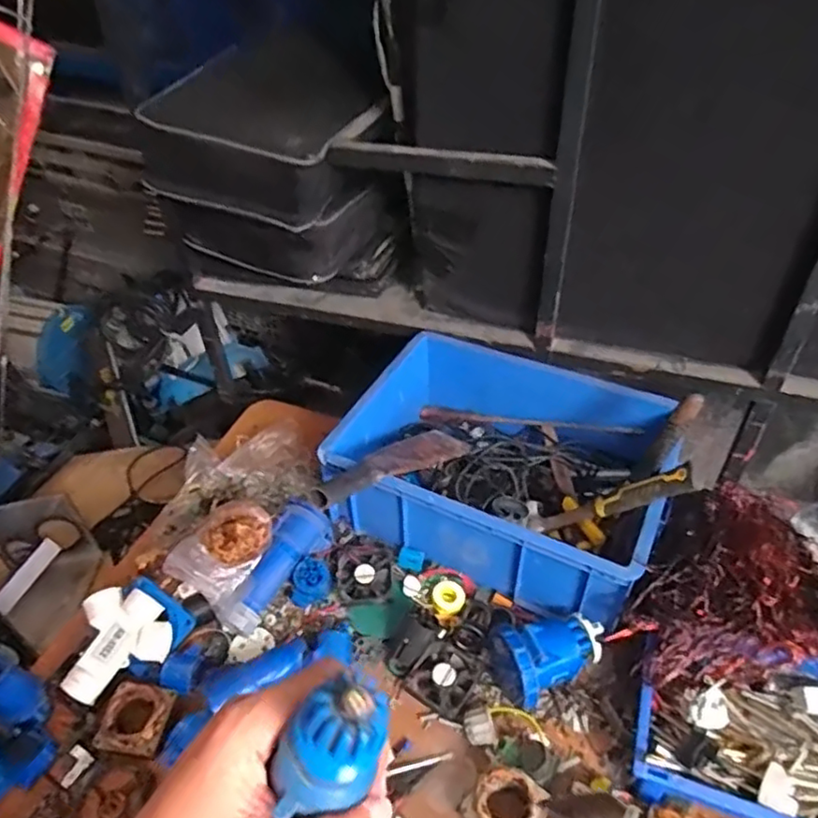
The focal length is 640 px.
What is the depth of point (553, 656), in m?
0.79
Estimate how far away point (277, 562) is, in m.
0.92
